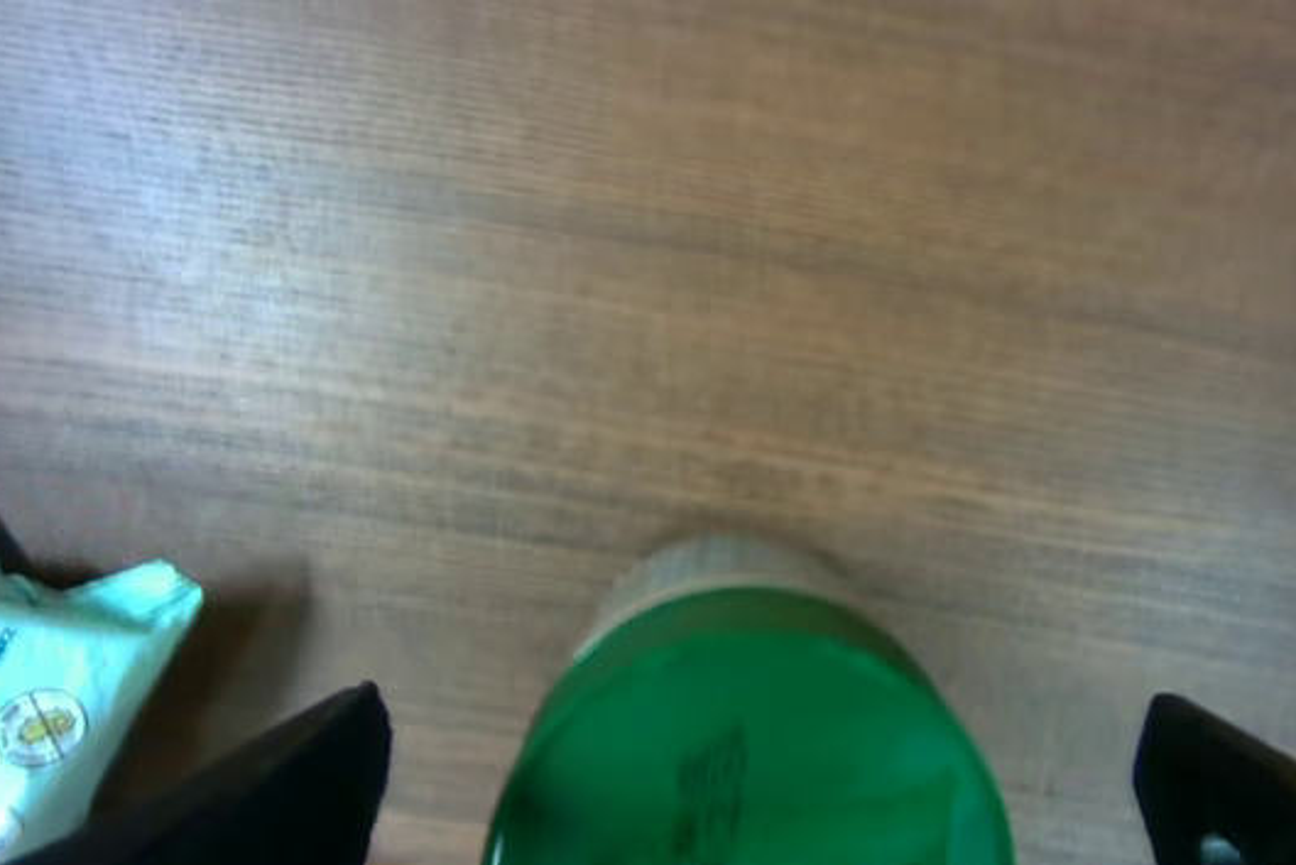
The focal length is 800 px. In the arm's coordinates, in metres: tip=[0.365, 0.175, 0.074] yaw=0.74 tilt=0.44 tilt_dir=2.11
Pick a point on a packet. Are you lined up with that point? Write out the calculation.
Packet: pixel (79, 645)
Where the gripper would land: (760, 730)
Offset right in the picture ~ -0.116 m
Offset up in the picture ~ -0.002 m
Picture right, in the arm's axes = (cos(yaw), sin(yaw)) = (cos(0.74), sin(0.74)) = (0.738, 0.674)
Picture up, in the arm's axes = (-sin(yaw), cos(yaw)) = (-0.674, 0.738)
Move = offset right * picture right + offset up * picture up = -0.116 * (0.738, 0.674) + (-0.002) * (-0.674, 0.738) = (-0.084, -0.080) m
New position = tip + move = (0.365, 0.175) + (-0.084, -0.080) = (0.281, 0.095) m
Distance to move = sqrt((-0.084)**2 + (-0.080)**2) = 0.116 m
Lined up (within 0.02 m)? 0.116 >= 0.02, so no
